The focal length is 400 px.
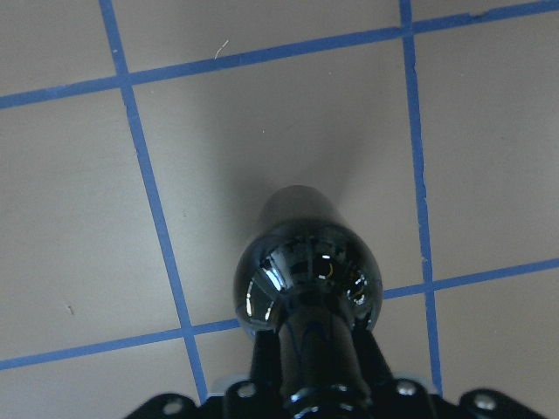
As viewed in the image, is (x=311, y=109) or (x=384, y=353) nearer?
(x=311, y=109)

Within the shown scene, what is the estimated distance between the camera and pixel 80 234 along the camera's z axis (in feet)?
1.204

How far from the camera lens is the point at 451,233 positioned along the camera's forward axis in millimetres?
385

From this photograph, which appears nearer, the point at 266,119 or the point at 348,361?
the point at 348,361

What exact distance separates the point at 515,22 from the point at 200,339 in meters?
0.405

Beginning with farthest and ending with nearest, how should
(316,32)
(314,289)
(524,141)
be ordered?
(524,141) > (316,32) > (314,289)

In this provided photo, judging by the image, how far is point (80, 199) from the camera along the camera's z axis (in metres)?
0.359

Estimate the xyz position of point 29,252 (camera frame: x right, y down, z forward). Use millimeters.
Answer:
(-232, 40, 368)

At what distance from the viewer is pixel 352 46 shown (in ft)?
1.116

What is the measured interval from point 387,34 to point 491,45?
0.301 ft

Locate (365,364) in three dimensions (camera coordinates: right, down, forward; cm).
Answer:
(2.7, 5.1, 13.3)

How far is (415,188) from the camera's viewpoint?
373 millimetres

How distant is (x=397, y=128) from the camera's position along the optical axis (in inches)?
14.13

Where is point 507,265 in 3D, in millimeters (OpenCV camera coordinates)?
(220, 56, 397)

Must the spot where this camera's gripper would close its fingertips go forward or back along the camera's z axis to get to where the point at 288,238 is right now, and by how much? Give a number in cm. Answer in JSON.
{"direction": "forward", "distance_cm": 2.5}

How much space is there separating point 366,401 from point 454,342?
352mm

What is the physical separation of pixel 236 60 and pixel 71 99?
0.468 feet

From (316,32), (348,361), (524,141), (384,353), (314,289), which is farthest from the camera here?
(384,353)

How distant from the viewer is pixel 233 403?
10.8cm

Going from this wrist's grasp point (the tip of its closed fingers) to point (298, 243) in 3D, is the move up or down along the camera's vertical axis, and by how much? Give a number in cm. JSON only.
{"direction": "up", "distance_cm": 4.3}

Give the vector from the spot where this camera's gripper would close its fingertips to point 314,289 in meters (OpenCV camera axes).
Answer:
(0.001, -0.025, 0.007)

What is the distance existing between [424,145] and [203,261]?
228 millimetres

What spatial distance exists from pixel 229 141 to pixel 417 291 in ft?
0.762

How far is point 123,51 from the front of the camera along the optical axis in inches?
13.07

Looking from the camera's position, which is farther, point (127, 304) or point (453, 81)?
point (127, 304)

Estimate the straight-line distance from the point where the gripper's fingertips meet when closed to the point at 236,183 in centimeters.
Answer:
22.5

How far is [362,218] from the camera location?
377 mm
